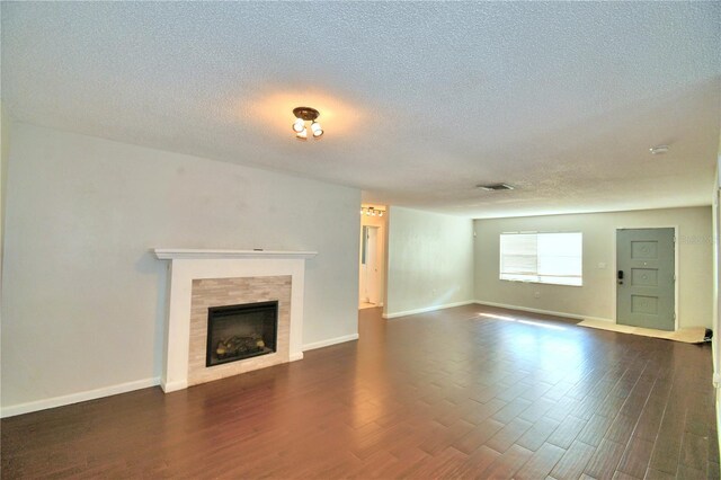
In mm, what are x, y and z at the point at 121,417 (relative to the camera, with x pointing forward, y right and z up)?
(2822, -2092, -1551)

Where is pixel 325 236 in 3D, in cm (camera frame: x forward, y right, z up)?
(498, -55, 6)

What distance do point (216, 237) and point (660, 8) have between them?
4041 mm

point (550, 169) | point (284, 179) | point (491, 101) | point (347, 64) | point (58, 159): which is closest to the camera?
point (347, 64)

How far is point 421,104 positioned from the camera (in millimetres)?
2227

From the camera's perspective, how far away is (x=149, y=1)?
1.37m

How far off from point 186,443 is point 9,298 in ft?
6.63

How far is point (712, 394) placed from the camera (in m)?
3.53

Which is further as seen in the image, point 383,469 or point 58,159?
point 58,159

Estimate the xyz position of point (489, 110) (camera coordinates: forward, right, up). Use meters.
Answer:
(2.30, 0.92, 0.92)

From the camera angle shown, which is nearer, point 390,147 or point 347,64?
point 347,64

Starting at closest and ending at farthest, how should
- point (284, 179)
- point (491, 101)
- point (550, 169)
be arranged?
point (491, 101)
point (550, 169)
point (284, 179)

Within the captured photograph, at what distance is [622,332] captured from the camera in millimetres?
6301

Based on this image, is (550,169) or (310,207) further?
(310,207)

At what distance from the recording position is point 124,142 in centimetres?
330

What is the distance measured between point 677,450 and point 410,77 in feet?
11.3

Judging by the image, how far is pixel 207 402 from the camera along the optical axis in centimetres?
313

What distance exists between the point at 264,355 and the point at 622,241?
7.67 meters

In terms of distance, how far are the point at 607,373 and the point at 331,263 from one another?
13.0ft

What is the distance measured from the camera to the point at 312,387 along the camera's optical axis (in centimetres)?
352

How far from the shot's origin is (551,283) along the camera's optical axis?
802cm

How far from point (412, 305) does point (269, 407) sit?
5140 mm

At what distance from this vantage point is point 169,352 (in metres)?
3.39
